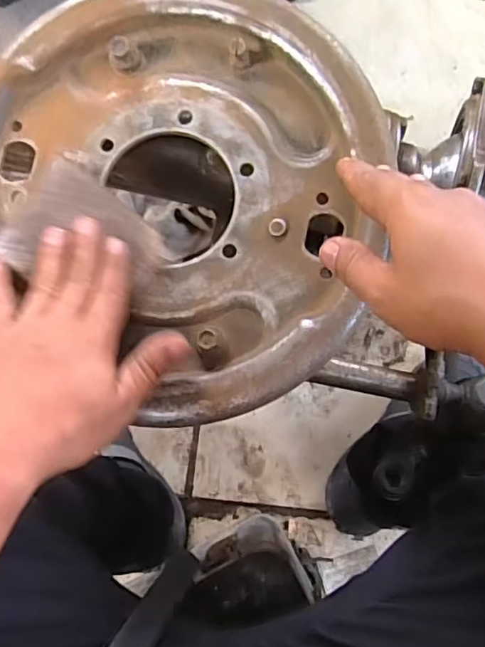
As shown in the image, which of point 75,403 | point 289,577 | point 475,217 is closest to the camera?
point 475,217

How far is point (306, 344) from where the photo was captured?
0.36 m

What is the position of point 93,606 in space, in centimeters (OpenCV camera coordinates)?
(-9.5, 18.1, 35.3)

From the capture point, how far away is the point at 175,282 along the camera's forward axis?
389mm

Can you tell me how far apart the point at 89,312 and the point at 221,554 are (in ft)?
0.94

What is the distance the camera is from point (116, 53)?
1.325 ft

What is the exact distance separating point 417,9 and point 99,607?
82.2 cm

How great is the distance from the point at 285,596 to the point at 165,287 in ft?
1.00

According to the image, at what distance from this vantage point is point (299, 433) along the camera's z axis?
28.48 inches

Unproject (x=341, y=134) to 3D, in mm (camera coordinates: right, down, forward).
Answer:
(67, -124, 383)

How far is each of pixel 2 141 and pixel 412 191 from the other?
11.66 inches

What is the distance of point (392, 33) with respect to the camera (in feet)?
2.59

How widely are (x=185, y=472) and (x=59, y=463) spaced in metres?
0.42

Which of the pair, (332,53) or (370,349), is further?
(370,349)

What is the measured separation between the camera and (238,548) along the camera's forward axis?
0.51 m

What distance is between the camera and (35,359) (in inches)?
12.85

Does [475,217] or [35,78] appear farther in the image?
[35,78]

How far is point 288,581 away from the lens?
0.49 meters

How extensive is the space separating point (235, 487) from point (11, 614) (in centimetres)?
42.1

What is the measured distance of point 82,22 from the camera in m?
0.41

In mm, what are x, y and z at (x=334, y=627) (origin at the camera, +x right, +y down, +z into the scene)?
(58, 191, 333)

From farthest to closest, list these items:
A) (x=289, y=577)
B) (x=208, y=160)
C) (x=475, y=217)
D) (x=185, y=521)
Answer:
(x=185, y=521) → (x=289, y=577) → (x=208, y=160) → (x=475, y=217)

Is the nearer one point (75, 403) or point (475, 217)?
point (475, 217)
